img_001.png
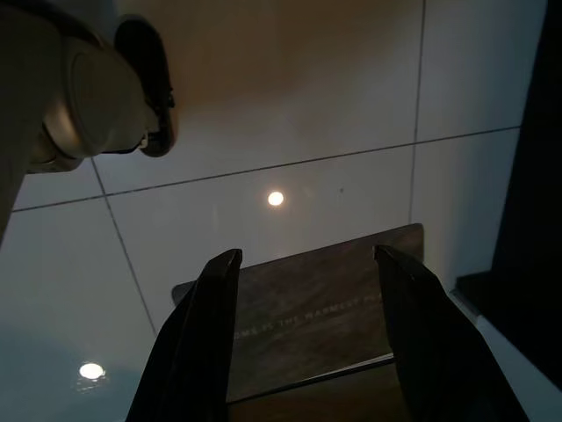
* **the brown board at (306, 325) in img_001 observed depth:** 30.6 inches.
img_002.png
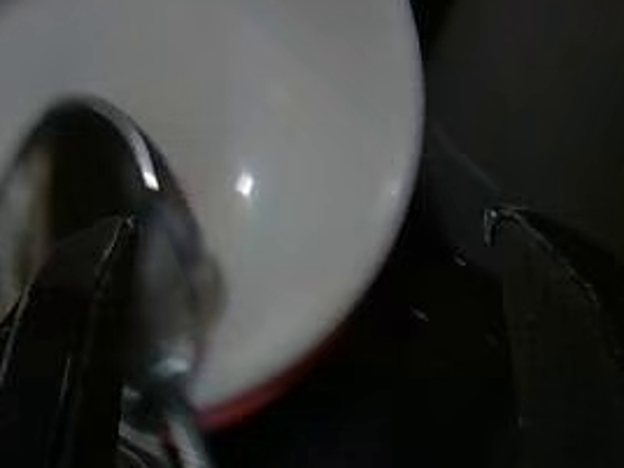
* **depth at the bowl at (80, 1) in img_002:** 8.8 inches.
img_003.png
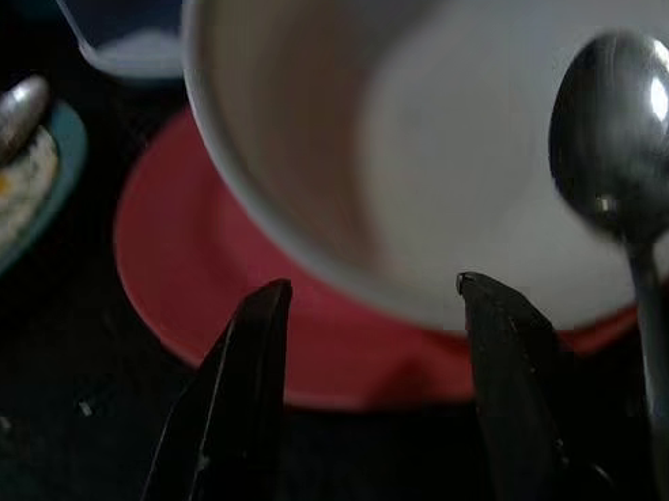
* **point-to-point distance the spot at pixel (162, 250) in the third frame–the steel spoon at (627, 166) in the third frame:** 5.8 inches.
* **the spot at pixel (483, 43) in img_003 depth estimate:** 7.0 inches.
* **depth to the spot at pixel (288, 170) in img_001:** 25.0 inches.
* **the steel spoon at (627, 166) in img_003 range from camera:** 5.4 inches.
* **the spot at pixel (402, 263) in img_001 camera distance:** 3.6 inches.
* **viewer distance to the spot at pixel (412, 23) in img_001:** 22.6 inches.
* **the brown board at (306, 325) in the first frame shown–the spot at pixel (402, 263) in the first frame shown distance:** 28.8 inches.
